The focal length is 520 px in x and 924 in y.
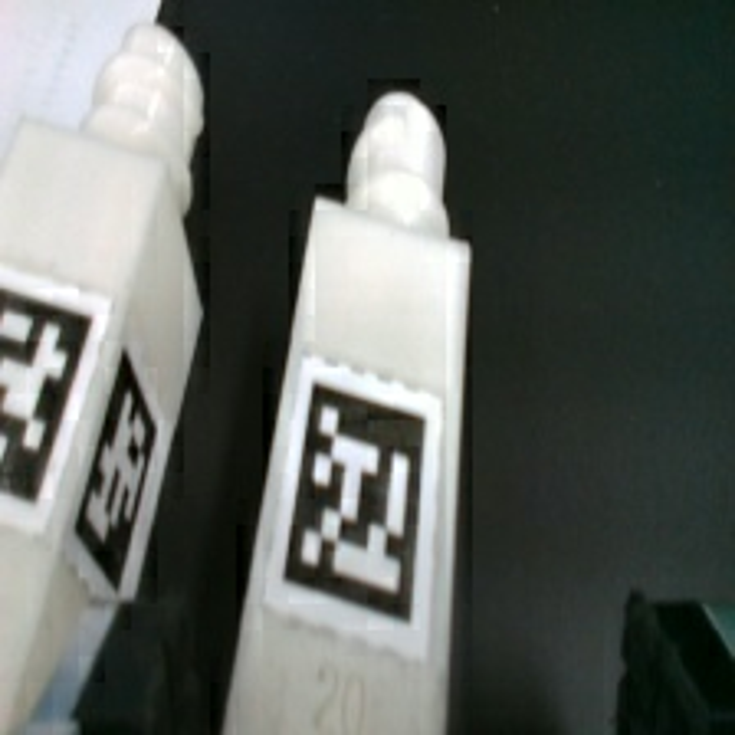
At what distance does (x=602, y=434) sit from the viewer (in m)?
0.122

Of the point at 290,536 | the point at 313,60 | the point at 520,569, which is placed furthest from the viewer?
the point at 313,60

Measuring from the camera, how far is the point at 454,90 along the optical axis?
0.152 meters

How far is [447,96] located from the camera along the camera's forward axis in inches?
5.96

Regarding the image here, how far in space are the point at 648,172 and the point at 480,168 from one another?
0.048 meters

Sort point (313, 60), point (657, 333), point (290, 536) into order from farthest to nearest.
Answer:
1. point (313, 60)
2. point (657, 333)
3. point (290, 536)

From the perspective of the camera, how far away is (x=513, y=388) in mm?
124

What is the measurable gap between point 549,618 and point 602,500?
21 mm

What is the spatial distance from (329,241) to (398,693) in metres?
0.046

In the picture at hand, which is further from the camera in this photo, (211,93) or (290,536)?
(211,93)

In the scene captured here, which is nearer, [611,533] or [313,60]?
[611,533]

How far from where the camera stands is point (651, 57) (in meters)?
0.161

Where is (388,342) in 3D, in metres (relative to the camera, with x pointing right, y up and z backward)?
(0.003, 0.002, -0.089)

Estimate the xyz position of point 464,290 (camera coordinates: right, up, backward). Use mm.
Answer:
(17, 7, -95)

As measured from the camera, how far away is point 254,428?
11.7 centimetres

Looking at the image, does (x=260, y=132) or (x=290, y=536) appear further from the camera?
(x=260, y=132)

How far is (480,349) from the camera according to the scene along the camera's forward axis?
12.7cm

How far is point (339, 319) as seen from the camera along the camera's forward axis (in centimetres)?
9.0

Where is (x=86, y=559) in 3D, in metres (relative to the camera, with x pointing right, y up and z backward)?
(-0.047, -0.018, -0.086)

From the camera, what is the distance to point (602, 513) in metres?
0.116

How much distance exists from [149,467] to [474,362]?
2.90 inches

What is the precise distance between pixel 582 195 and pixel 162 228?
108 mm

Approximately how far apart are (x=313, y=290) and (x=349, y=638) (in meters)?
0.035
